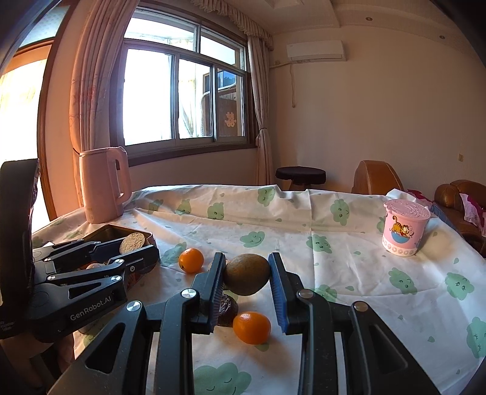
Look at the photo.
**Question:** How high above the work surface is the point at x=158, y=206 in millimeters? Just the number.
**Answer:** 22

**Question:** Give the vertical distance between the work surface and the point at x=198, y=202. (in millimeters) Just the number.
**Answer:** 31

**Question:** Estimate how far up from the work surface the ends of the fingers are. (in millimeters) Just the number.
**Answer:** 98

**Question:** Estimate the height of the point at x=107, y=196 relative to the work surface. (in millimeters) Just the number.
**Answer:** 69

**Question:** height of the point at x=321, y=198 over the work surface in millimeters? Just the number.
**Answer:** 50

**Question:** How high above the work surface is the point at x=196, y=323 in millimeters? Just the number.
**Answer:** 114

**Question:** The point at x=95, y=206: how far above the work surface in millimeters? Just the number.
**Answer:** 51

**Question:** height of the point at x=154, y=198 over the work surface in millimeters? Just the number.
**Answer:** 35

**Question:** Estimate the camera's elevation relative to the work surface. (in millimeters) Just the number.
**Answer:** 179

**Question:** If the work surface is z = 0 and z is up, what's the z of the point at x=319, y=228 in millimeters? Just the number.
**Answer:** 0

